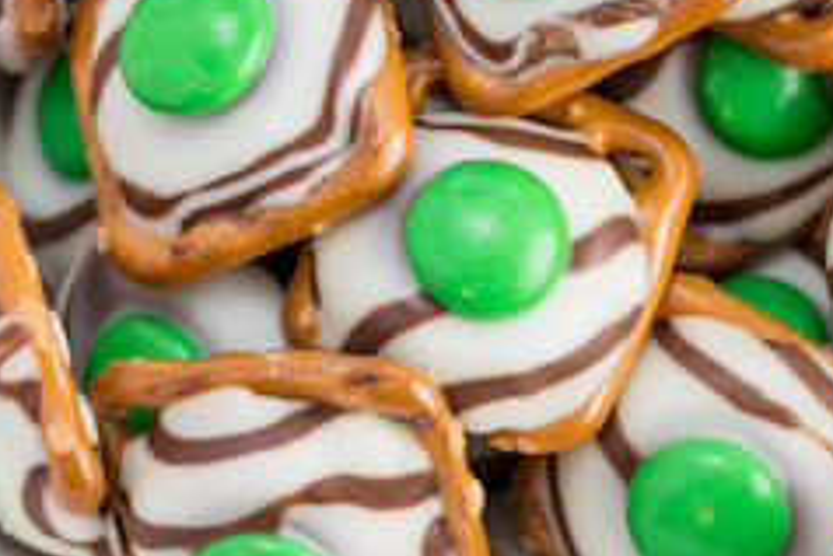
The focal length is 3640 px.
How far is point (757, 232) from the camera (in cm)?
31.5
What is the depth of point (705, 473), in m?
0.293
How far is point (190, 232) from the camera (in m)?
0.296
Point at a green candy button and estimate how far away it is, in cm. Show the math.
Pixel: (708, 515)
Edges: (628, 484), (782, 547)
Apparent size = sqrt((782 - 628)^2 + (547 - 484)^2) = 166 px
Real size ≈ 1.3 cm
Distance from the camera = focal length * real size / apparent size = 3640 * 1.3 / 166 = 28.5 cm
